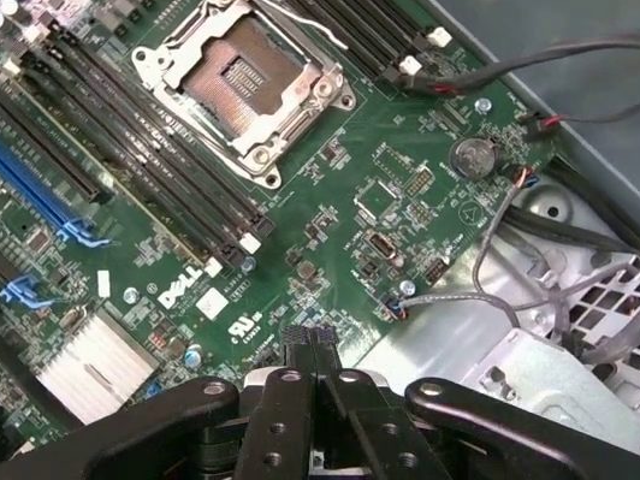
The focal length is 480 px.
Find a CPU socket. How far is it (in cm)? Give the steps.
Position in the image: (240, 76)
Endpoints: (189, 16), (306, 128)
Apparent span = sqrt((306 - 189)^2 + (128 - 16)^2) = 162 px
Actual span: about 8.4 cm
Distance = focal length * actual span / apparent span = 480 * 8.4 / 162 = 24.9 cm
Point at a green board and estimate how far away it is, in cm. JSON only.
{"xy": [368, 172], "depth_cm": 24.3}
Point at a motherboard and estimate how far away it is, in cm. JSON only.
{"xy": [167, 160], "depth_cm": 24.1}
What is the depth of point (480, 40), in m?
0.235
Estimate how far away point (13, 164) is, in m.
0.238
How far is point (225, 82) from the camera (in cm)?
24.3
